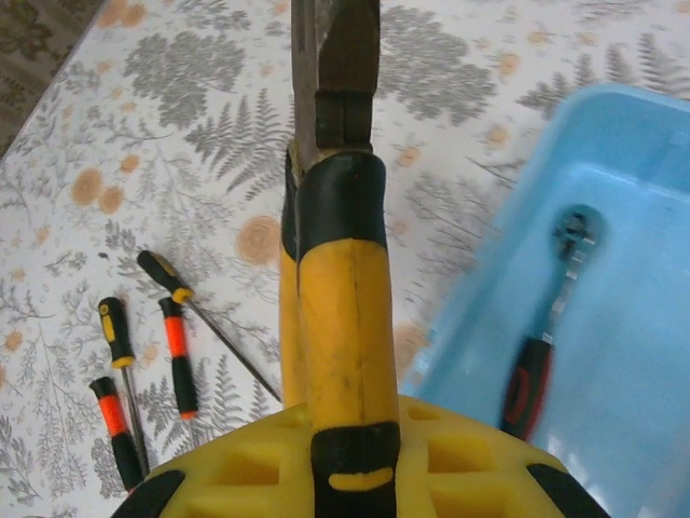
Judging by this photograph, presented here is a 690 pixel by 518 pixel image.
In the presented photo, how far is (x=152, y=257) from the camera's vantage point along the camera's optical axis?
0.347m

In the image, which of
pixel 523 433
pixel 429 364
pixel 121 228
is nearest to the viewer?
pixel 429 364

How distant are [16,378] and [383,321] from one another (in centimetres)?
46.1

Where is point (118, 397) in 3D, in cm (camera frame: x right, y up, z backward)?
(-18.8, -11.4, -34.1)

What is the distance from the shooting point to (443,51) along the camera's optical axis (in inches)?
12.70

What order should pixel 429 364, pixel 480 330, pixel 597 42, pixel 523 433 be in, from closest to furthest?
pixel 429 364 → pixel 523 433 → pixel 480 330 → pixel 597 42

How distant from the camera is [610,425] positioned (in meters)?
0.230

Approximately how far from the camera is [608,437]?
0.752ft

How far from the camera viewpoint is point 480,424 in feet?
0.250

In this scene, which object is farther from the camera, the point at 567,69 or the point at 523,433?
the point at 567,69

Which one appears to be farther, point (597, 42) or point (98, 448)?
point (98, 448)

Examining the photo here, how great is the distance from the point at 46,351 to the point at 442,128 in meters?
0.397

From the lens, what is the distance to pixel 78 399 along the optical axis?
0.357 metres

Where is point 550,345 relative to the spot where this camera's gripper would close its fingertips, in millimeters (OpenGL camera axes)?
(111, -13, -140)

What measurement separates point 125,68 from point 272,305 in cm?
32.4

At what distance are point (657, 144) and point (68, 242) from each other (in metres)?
0.477

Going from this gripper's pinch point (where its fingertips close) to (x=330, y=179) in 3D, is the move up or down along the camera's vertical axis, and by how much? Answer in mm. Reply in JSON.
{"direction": "up", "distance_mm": 47}

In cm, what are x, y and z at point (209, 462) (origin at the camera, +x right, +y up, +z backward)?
(-2.1, -3.2, -6.5)

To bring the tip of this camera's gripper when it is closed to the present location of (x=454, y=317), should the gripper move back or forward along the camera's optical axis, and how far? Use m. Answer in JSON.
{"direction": "forward", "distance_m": 0.109}

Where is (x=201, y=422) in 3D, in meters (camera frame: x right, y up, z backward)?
(-0.110, -0.123, -0.313)

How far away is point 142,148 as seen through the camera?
15.98 inches

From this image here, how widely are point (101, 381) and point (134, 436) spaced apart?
0.053 metres

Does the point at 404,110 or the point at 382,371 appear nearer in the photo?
the point at 382,371

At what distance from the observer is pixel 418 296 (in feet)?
0.929

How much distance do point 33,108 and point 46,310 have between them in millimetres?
253

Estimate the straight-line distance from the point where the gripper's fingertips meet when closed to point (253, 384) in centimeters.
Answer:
23.2

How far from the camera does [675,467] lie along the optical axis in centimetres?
21.7
